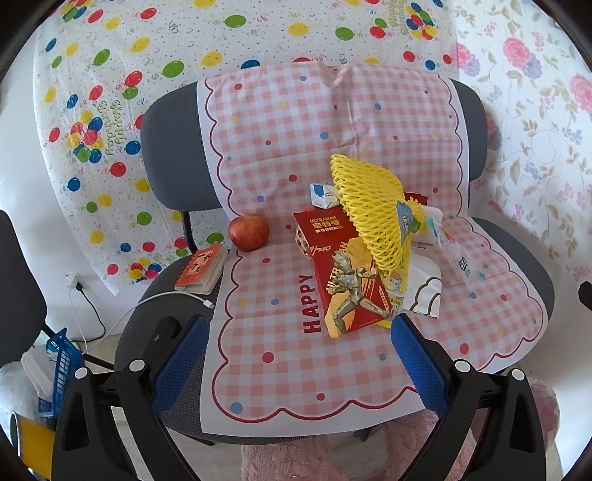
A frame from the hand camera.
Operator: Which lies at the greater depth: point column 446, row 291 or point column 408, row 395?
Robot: Point column 446, row 291.
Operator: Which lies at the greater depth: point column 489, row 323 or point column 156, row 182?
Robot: Point column 156, row 182.
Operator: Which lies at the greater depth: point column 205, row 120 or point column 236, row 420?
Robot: Point column 205, row 120.
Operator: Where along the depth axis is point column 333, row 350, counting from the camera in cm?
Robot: Approx. 25.2 centimeters.
